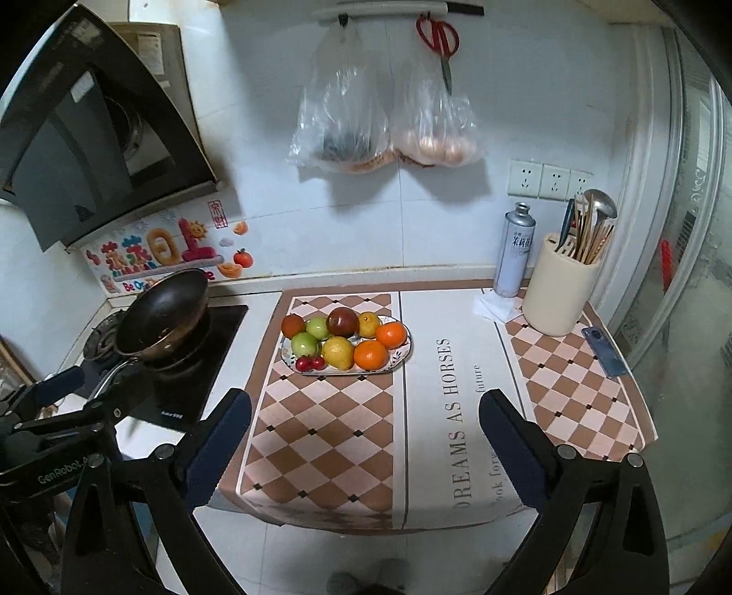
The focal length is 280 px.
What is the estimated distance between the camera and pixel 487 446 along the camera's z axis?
0.409 meters

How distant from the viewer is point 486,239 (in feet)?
2.196

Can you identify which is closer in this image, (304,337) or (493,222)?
(304,337)

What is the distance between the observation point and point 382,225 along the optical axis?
2.181 ft

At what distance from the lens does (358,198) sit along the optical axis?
61.9 cm

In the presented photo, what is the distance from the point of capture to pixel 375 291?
2.466ft

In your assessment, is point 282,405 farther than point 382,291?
No

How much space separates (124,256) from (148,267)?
0.424ft

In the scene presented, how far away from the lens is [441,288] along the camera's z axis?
2.406 feet

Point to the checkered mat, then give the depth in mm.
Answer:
(320, 434), 466 mm

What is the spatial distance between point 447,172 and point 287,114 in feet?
1.226

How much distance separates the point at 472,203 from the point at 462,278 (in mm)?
218

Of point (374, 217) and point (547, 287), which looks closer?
point (547, 287)

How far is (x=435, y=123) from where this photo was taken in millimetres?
406

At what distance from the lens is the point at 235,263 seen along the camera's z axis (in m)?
0.751

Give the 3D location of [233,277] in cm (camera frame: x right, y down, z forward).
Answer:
(-39.7, -10.3, 78.7)

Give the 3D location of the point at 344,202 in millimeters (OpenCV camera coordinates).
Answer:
(-47, -254, 626)

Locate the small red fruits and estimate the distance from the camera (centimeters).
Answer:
(306, 365), 54.0 centimeters

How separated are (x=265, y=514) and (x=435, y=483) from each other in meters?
0.348

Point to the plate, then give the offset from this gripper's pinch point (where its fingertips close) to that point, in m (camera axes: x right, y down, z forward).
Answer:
(405, 354), offset (0.081, 0.051, 0.425)
